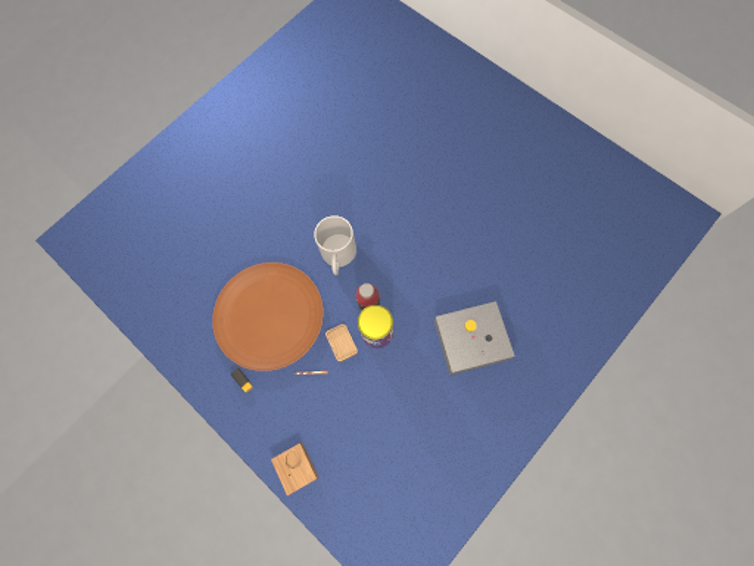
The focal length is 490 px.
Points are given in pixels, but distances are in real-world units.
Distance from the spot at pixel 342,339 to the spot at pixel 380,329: 141 mm
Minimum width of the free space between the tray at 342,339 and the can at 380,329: 21 mm
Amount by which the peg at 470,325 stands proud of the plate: 11 mm
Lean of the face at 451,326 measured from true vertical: 90°
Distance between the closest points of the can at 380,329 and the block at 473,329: 95 mm
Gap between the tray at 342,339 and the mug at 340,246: 113 mm
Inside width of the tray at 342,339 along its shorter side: 45 mm
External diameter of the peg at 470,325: 25 mm
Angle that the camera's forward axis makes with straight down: 18°
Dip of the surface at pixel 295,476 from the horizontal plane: 2°
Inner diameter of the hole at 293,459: 34 mm
